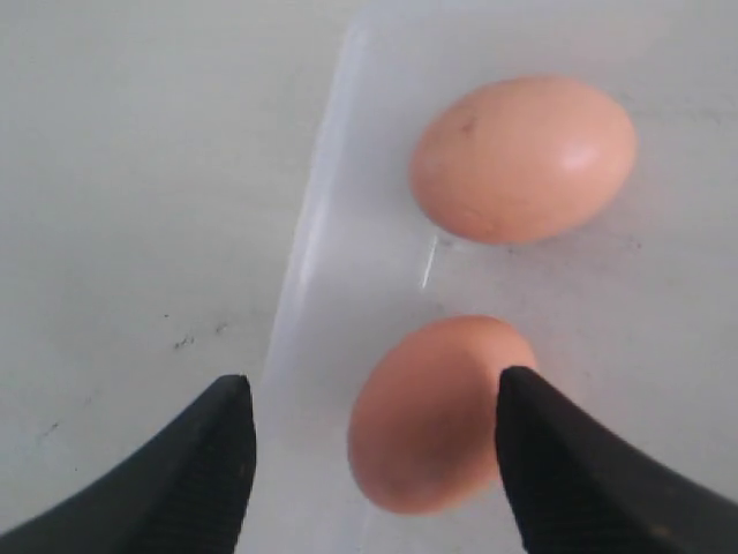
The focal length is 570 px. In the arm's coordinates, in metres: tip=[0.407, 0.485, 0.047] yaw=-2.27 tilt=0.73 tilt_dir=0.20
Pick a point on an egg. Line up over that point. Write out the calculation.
Egg: at (421, 427)
Going straight down, the gripper lands at: (427, 397)
Offset right in the image ≈ -0.001 m
Offset up in the image ≈ -0.008 m
Image right, in the arm's axes = (cos(yaw), sin(yaw)) = (cos(-2.27), sin(-2.27)) = (-0.644, -0.765)
Image up, in the arm's axes = (-sin(yaw), cos(yaw)) = (0.765, -0.644)
Move = offset right × image right + offset up × image up = -0.001 × (-0.644, -0.765) + (-0.008) × (0.765, -0.644) = (-0.005, 0.006) m
Goal = tip + move = (0.407, 0.485) + (-0.005, 0.006) = (0.402, 0.491) m
Distance to move = √((-0.005)² + 0.006²) = 0.008 m
Lined up before the move (within 0.02 m)? 0.008 < 0.02, so yes
